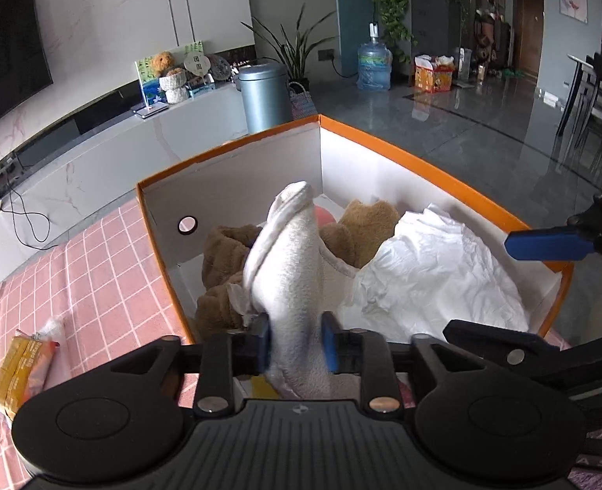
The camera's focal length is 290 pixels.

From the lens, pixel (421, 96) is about 78 in away.
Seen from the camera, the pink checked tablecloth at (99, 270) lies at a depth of 12 in.
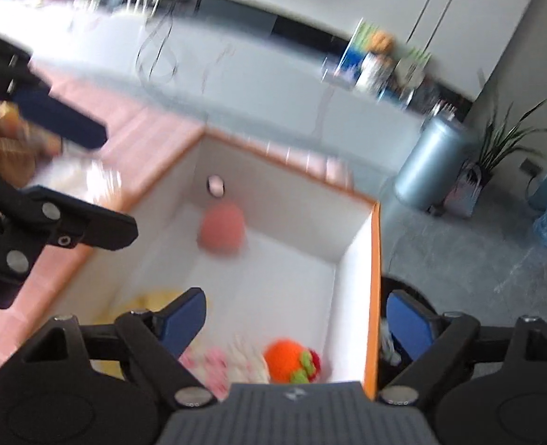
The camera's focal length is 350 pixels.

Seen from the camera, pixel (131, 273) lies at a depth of 13 in.
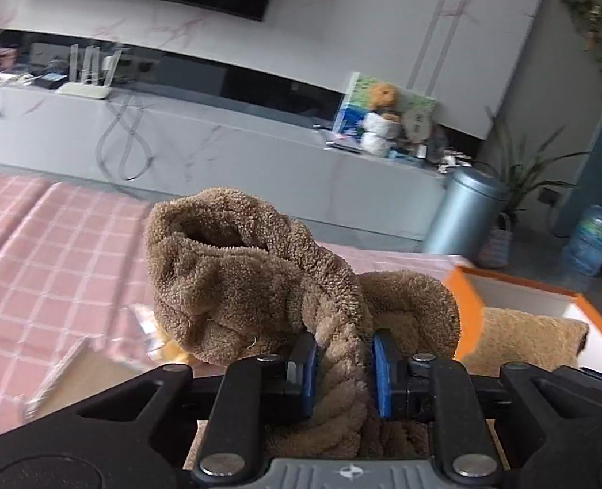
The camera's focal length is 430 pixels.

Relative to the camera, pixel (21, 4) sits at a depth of 51 in.
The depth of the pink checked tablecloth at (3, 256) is 16 in.
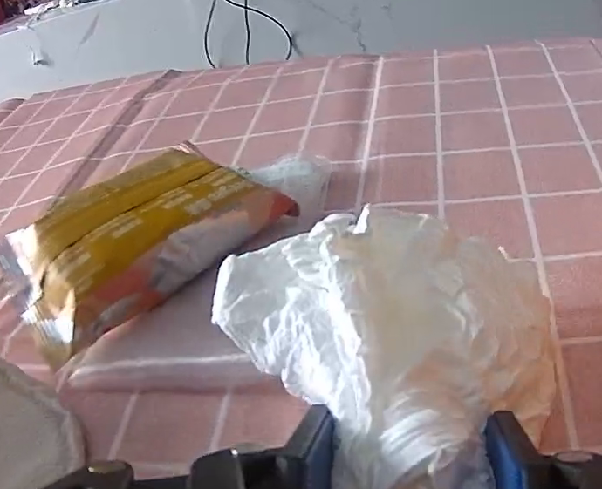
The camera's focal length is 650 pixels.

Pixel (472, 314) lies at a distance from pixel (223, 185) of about 6 in.
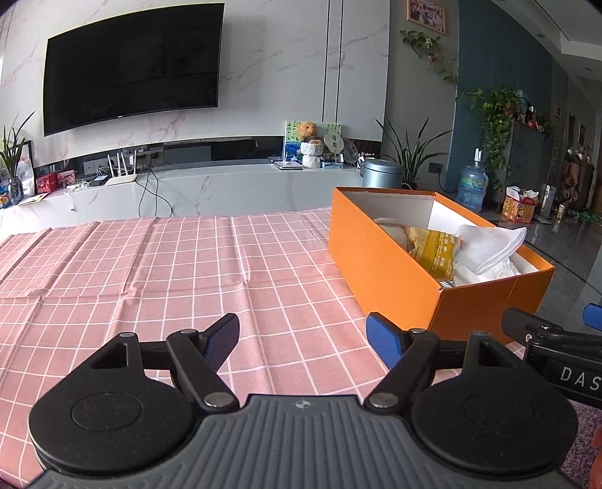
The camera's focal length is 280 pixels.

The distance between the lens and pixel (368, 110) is 71 in.
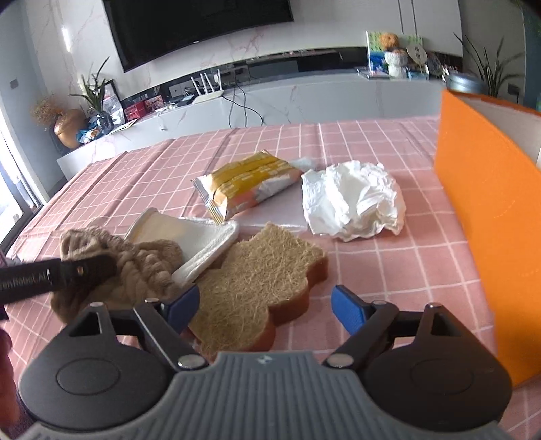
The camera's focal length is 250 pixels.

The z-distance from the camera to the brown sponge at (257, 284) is 7 in.
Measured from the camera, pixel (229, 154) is 17 in away.
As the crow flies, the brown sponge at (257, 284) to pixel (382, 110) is 58 in.
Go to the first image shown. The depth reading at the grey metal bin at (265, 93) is 50 in.
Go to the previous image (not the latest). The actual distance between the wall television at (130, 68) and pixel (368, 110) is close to 63 in.
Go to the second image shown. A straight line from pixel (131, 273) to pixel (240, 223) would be 5 in long.
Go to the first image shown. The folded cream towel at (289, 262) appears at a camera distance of 5 in.
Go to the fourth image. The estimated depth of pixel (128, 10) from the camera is 58 in.
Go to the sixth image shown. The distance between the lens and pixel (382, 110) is 50 in.
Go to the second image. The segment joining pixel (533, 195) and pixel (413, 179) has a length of 45 in.
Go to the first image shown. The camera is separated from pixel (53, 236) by 42 in.
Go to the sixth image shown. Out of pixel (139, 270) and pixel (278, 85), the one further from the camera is pixel (278, 85).
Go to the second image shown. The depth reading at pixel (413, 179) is 58 in.
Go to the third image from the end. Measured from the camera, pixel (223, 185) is 11 in away.
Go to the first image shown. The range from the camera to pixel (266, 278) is 5 in.
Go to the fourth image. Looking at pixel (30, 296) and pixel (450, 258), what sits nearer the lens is pixel (450, 258).
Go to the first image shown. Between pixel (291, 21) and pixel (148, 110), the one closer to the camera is pixel (148, 110).
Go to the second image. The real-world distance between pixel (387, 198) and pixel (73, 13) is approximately 71 in.
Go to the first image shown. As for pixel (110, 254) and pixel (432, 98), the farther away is pixel (432, 98).
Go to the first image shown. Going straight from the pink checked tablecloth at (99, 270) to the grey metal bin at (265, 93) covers 49 in.
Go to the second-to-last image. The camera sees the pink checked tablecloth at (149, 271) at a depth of 16 in.
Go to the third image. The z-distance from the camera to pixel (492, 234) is 69 in.
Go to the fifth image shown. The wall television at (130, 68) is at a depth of 45 in.
